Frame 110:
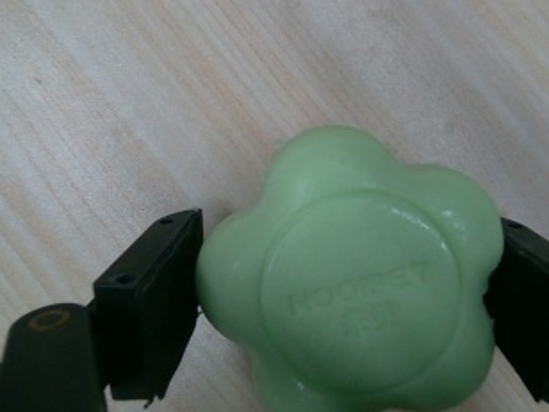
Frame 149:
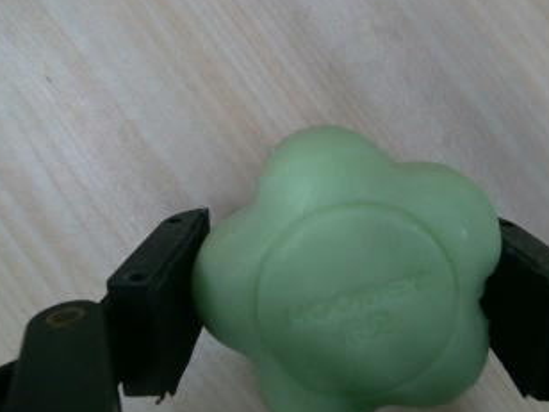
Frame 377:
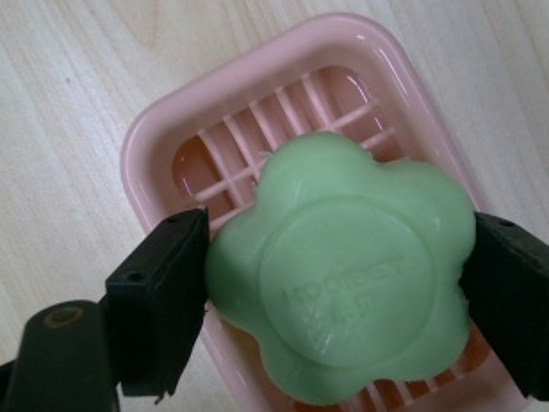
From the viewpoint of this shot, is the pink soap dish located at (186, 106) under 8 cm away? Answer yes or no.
no

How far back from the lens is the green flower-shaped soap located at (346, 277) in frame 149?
6.5 cm

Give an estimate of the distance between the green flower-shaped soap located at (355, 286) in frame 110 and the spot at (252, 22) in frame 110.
7.9 cm

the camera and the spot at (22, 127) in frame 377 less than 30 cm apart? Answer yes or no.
yes

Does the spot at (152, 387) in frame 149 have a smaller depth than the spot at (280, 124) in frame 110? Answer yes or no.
yes

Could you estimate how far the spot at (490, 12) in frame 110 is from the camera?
10.3 cm

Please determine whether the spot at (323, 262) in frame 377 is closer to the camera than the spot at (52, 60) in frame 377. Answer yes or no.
yes

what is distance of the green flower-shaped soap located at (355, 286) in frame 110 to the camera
6.3 cm

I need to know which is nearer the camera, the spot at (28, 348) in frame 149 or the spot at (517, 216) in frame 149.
the spot at (28, 348) in frame 149

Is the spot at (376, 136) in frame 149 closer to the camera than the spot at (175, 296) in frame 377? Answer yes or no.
no

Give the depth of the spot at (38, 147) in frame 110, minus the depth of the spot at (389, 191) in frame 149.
4.3 cm

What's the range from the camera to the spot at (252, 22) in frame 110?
10.6 cm

